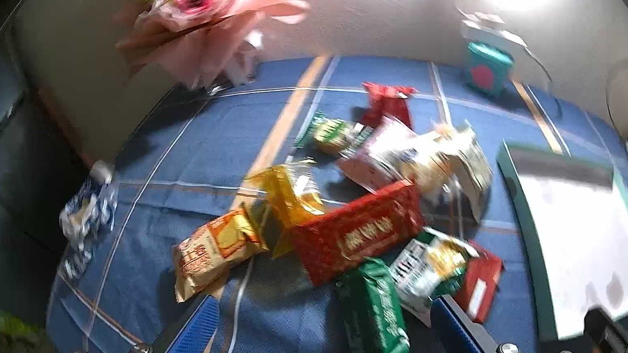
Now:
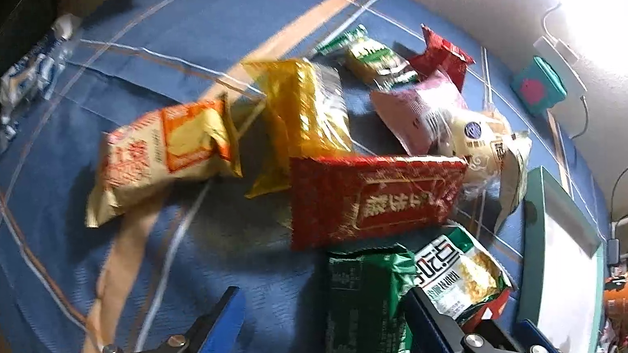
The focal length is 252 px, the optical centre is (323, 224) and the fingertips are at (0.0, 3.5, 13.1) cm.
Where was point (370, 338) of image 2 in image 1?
[366, 324]
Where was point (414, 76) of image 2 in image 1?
[369, 131]
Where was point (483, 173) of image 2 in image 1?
[432, 183]
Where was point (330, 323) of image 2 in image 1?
[346, 326]
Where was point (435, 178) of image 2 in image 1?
[388, 204]
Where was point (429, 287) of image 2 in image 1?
[408, 280]
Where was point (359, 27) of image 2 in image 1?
[318, 113]
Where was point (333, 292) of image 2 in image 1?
[341, 303]
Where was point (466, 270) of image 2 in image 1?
[432, 257]
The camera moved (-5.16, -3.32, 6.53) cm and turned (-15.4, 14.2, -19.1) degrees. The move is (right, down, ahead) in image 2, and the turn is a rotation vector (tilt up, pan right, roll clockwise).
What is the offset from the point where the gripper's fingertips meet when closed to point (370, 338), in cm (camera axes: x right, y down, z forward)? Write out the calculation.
Same point in image 1: (366, 324)
Lens distortion: small
Without the rotation = (366, 324) rotated by (15.4, -14.2, 19.1) degrees = (281, 250)
Disparity in x = 281 − 370 = -89 px
Pixels from centre = 281 − 323 = -42 px
Depth = (focal length × move right − pixels from centre × move ahead) ÷ disparity = (252 × (-5.16) − (-42) × 6.53) ÷ (-89) = (-1300.32 − (-274.26)) ÷ (-89) = -1026.06 ÷ (-89) = 11.5 cm
Right of the camera ≈ 2.4 cm
Down from the camera ≈ 5.7 cm
From the fingertips = (right, down, depth) − fingertips = (2.4, 5.7, 11.5) − (0.0, 3.5, 13.1) = (2.4, 2.2, -1.6) cm
If I closed now, would that point be between the fingertips? maybe
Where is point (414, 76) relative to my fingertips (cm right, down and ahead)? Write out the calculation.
Same point in image 1: (369, 131)
Lens distortion: too large to triangulate
Estimated depth ≈ 20.0 cm
Right of the camera ≈ 8.7 cm
Down from the camera ≈ -14.2 cm
From the fingertips = (right, down, depth) − fingertips = (8.7, -14.2, 20.0) − (0.0, 3.5, 13.1) = (8.7, -17.7, 6.9) cm
If I closed now, would that point be between the fingertips? no
